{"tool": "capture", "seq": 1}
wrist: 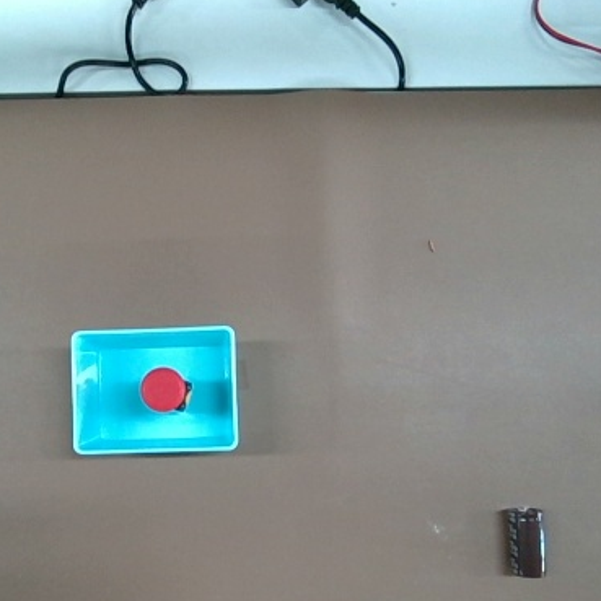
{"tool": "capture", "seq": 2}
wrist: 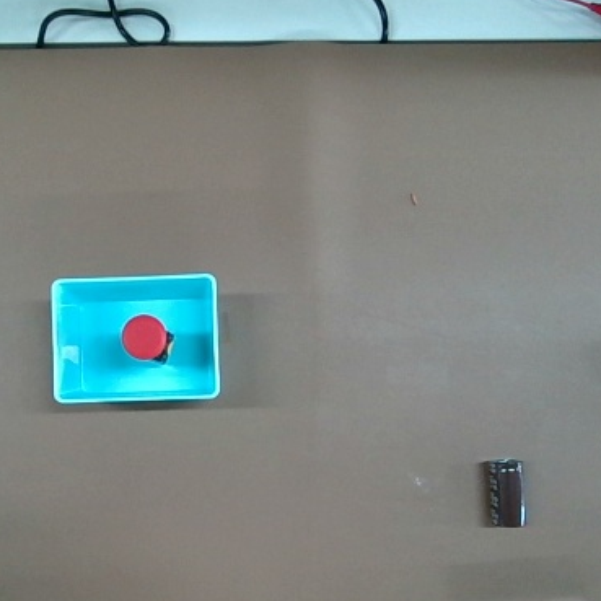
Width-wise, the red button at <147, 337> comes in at 43 mm.
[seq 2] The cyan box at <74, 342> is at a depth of 594 mm.
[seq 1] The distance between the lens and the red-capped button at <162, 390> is 539 mm.
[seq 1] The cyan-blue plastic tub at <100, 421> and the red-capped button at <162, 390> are 106 mm apart.
